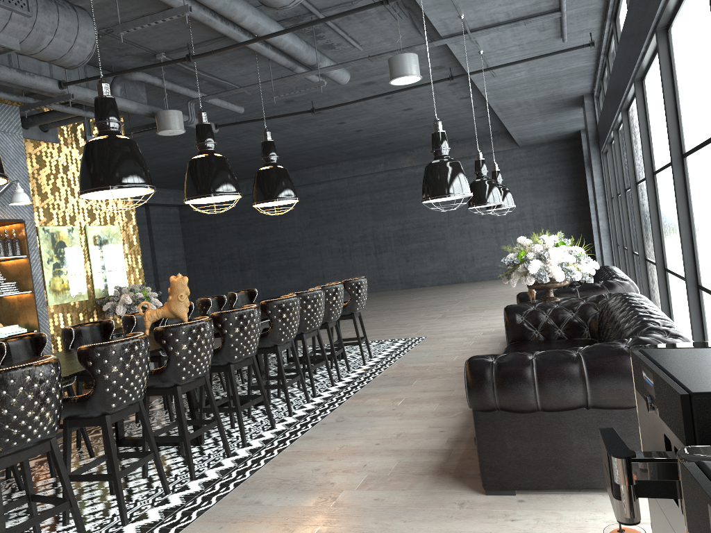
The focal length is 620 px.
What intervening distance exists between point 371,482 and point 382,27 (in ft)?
20.5

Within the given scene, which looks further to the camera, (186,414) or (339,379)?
(339,379)

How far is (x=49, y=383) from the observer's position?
3156 mm

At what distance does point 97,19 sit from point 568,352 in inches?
243

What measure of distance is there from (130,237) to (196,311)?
12.1 metres

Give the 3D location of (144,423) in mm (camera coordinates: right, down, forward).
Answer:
(-1379, 1067, 4017)

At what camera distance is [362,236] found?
2006 centimetres

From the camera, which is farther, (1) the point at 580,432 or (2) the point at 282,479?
(2) the point at 282,479

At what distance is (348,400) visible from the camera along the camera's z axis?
237 inches

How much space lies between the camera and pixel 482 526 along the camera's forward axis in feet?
10.1

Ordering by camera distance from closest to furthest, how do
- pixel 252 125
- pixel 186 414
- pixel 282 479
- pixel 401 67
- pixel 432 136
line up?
pixel 282 479, pixel 432 136, pixel 186 414, pixel 401 67, pixel 252 125

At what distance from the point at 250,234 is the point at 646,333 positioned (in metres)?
18.9

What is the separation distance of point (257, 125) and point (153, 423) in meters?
8.28

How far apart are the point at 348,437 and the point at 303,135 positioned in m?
11.0

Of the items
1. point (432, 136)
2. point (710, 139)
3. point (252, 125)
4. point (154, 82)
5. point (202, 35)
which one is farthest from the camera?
point (252, 125)

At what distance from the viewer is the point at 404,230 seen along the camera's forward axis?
1959cm

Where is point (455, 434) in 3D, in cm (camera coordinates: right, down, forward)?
(74, 129, 457)

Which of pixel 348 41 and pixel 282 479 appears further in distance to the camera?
pixel 348 41

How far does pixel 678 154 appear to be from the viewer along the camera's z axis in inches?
162

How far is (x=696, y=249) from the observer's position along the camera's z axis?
13.4ft

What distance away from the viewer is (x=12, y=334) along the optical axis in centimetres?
738

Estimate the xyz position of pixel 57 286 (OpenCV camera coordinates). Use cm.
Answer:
(-407, 36, 840)

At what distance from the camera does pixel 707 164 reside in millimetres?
3462
